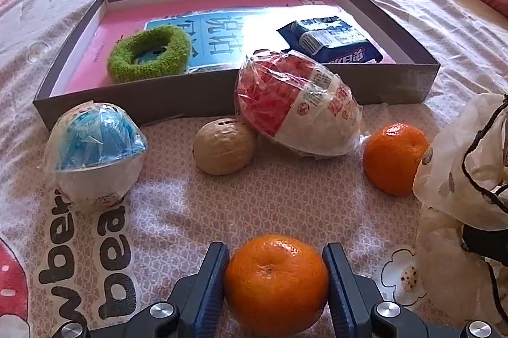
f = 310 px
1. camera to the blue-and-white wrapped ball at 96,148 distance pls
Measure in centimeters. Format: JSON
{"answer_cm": 10.7}
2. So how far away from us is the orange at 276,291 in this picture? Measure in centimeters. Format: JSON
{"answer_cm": 9.5}
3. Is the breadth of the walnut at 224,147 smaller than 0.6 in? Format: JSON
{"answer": false}
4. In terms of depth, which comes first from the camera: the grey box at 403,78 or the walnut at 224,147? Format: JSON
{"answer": "walnut"}
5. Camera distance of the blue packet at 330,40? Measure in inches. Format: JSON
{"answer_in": 8.9}
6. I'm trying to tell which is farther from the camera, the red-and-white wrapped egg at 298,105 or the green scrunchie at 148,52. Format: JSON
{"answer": "green scrunchie"}
